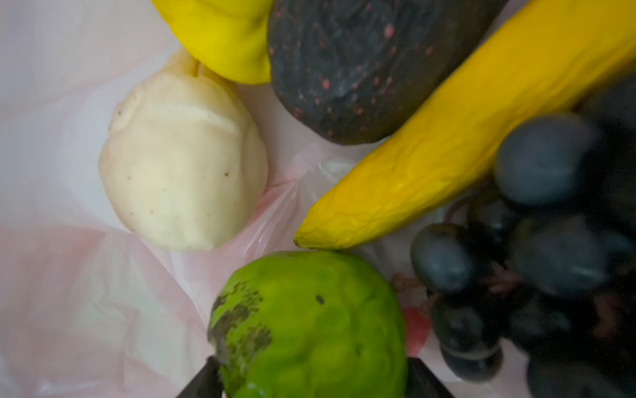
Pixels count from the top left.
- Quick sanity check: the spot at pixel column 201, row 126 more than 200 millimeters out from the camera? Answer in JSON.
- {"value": false}
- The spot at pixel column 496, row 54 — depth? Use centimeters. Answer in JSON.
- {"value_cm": 6.6}
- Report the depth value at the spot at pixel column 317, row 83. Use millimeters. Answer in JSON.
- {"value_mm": 70}
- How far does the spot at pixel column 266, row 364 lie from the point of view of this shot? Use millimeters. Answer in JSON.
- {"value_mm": 65}
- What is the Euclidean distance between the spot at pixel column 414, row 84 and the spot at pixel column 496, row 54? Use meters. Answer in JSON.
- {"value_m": 0.019}
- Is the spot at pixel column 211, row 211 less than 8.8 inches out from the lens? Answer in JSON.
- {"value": true}
